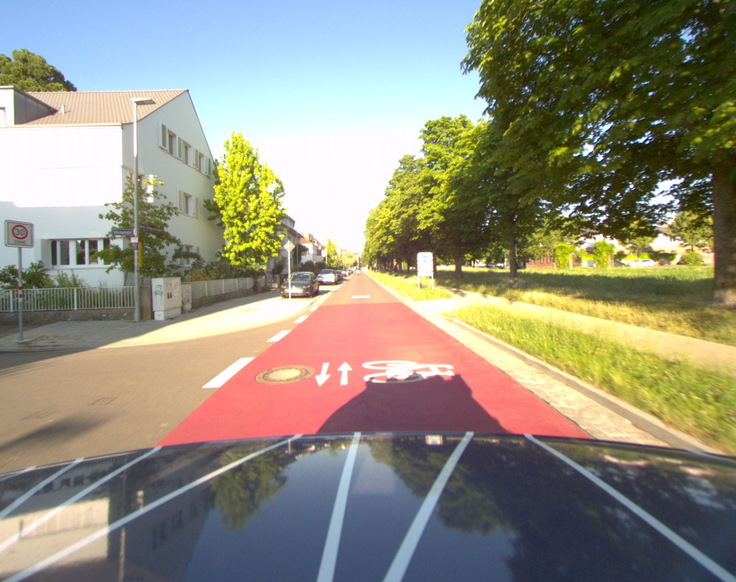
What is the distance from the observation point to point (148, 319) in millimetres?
10672

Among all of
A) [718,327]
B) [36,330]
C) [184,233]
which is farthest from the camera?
[184,233]

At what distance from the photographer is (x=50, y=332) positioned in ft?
31.8

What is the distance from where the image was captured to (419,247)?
47.2 m

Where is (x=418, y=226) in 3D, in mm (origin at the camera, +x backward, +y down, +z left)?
(-28744, -5634, -4264)

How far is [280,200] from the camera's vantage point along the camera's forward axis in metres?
23.2

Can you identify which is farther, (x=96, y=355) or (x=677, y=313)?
(x=677, y=313)

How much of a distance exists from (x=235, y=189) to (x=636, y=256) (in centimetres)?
8168

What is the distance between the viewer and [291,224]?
50289mm

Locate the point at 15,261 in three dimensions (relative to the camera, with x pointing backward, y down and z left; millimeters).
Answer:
(-12928, -1217, 14325)

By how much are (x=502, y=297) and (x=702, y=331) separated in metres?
8.30

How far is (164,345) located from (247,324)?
2.85 metres

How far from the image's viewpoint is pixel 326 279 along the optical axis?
32871mm

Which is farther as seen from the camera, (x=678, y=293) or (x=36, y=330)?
(x=678, y=293)

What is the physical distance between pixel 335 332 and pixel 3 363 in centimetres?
750

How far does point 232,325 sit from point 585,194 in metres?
12.3

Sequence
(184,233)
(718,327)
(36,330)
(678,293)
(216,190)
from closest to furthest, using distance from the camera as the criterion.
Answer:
(718,327) < (36,330) < (678,293) < (184,233) < (216,190)

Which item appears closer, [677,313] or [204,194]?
[677,313]

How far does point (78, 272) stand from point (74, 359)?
803cm

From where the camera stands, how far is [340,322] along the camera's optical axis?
1064 cm

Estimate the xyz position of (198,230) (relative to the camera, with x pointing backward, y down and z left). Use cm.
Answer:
(-1930, -359, 1021)

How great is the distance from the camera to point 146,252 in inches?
461

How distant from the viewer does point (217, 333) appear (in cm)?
966
